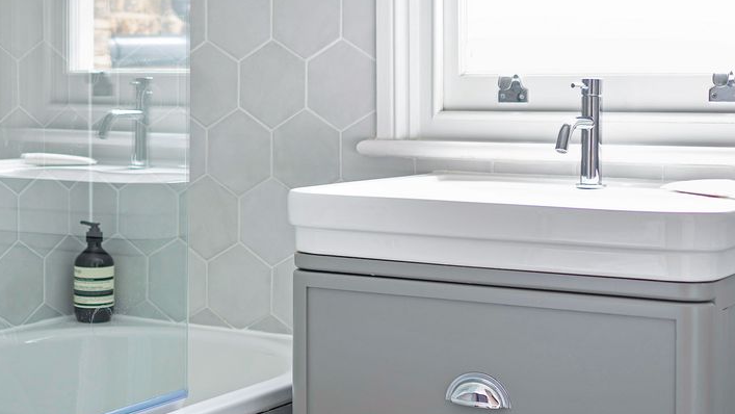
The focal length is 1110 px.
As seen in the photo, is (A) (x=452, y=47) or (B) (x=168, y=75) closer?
(B) (x=168, y=75)

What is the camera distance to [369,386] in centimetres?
158

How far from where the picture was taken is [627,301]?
55.9 inches

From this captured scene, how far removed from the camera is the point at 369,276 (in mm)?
1581

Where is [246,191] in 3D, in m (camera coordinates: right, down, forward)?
(-0.25, -0.03, 2.26)

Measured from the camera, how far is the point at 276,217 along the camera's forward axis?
7.36 ft

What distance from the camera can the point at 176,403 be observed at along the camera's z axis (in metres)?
1.72

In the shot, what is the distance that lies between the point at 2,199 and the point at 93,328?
255 mm

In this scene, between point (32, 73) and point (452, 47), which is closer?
point (32, 73)

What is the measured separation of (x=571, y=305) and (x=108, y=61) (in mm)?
742

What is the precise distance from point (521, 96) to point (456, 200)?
0.59 meters

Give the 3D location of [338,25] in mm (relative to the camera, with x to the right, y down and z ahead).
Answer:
(-57, -355, 2155)

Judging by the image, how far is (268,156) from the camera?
2.24 metres

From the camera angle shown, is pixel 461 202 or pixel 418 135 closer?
pixel 461 202

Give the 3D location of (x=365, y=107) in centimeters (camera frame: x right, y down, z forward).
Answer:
(0, -19, 215)

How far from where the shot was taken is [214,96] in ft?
7.50

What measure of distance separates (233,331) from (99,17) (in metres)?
0.89

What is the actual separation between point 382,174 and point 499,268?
2.24 feet

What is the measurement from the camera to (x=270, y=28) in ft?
7.28

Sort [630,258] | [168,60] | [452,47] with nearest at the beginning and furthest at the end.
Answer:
1. [630,258]
2. [168,60]
3. [452,47]

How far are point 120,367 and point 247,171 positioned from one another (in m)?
0.70

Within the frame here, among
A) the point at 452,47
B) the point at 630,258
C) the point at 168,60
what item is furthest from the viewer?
the point at 452,47

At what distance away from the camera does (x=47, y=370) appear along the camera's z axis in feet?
5.06
